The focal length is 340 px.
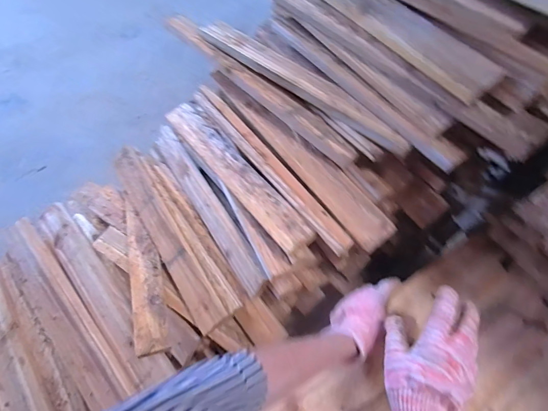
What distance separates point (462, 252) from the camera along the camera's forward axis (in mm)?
605

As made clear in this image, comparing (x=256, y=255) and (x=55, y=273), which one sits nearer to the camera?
(x=256, y=255)

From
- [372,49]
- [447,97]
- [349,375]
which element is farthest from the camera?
[372,49]

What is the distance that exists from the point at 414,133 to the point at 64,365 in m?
0.852

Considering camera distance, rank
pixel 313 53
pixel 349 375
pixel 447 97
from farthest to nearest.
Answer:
pixel 313 53 > pixel 447 97 > pixel 349 375

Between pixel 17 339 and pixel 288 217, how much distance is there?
2.216 feet

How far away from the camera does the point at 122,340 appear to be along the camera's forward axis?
719 millimetres

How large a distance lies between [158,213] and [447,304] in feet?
1.938

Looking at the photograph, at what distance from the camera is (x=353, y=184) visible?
593mm

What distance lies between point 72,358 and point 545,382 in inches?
33.91

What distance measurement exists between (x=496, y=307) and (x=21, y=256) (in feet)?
3.273

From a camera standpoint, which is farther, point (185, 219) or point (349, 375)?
point (185, 219)

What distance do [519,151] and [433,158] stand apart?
113 mm

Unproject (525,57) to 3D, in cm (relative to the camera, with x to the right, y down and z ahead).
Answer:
(35.0, -20.6, 47.3)

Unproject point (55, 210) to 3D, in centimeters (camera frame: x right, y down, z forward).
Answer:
(-56.5, 1.4, 88.1)

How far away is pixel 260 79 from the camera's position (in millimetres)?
664

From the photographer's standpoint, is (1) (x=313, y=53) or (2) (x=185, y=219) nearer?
(1) (x=313, y=53)

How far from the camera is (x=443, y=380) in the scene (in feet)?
1.215

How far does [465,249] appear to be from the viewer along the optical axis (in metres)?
0.608

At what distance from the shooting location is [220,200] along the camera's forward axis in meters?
0.719

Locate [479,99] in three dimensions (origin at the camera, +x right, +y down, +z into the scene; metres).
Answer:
(0.320, -0.166, 0.530)

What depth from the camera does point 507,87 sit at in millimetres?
500

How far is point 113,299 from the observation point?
29.95 inches
